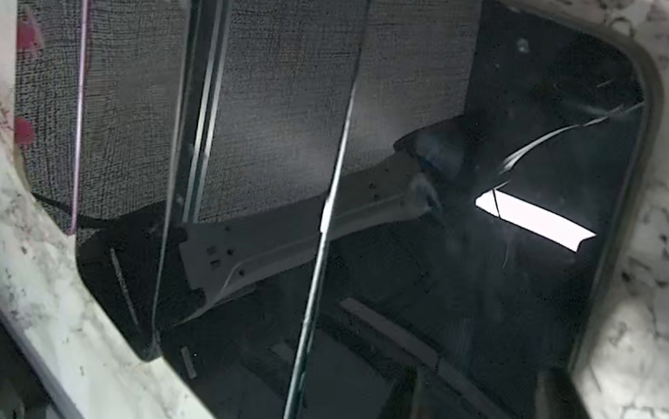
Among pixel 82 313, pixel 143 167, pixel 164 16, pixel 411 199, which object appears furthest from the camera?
pixel 82 313

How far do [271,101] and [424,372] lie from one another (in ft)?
0.26

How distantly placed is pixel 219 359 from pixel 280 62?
0.10m

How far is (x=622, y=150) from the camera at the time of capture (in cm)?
9.7

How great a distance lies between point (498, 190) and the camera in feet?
0.39

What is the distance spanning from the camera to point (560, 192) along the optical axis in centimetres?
10.8

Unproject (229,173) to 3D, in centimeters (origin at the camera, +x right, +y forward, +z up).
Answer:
(-3.0, 18.9, 1.2)

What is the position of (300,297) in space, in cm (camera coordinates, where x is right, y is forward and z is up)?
(-0.7, 17.6, -2.1)

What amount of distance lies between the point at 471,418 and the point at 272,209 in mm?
76

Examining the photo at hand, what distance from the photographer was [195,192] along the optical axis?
0.20 meters

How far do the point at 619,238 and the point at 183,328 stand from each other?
6.25 inches

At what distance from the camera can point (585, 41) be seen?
3.78 inches

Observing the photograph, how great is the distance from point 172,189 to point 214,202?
0.02m

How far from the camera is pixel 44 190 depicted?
1.000 feet

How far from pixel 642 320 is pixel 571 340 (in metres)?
0.01

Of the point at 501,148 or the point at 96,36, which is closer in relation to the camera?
the point at 501,148

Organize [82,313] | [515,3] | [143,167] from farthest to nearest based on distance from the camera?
[82,313] > [143,167] > [515,3]

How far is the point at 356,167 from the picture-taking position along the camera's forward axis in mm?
150

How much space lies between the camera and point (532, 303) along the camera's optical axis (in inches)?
4.69

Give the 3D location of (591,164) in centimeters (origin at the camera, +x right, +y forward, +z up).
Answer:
(4.8, 10.2, 0.7)

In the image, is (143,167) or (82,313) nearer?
(143,167)

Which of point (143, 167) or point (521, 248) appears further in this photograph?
point (143, 167)

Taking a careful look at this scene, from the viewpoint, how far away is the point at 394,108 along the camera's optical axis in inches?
5.37
